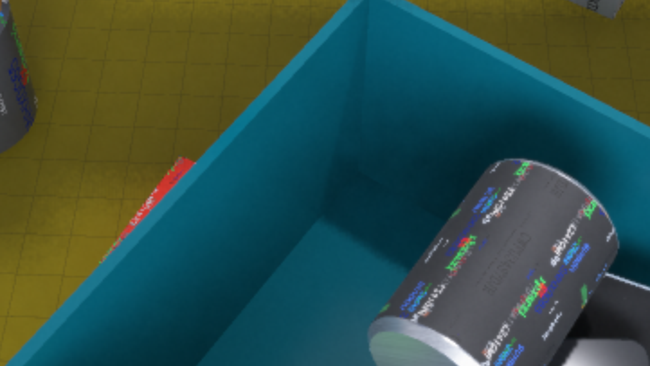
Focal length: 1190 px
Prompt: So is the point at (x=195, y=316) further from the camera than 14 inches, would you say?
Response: yes

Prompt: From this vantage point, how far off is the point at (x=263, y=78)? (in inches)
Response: Depth: 31.7 inches.

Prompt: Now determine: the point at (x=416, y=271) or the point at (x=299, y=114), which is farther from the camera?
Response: The point at (x=299, y=114) is further.

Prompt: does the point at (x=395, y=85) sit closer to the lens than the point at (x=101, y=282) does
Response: no

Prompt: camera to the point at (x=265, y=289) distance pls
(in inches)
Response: The camera is 28.1 inches from the point at (x=265, y=289).

